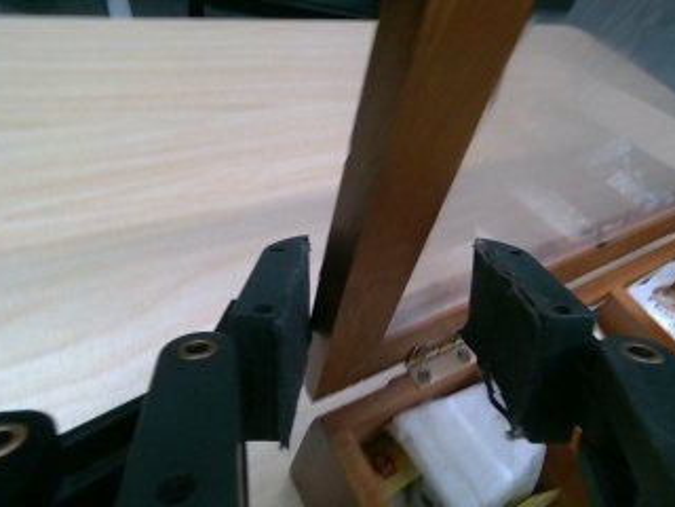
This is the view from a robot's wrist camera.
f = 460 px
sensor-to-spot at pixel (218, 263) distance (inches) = 8
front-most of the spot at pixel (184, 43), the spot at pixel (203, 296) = spot at pixel (203, 296)
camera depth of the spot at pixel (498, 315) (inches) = 3
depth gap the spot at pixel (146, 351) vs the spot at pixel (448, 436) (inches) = 2
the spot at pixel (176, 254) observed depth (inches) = 8
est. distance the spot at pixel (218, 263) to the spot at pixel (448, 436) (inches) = 5
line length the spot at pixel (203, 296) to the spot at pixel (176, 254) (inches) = 1
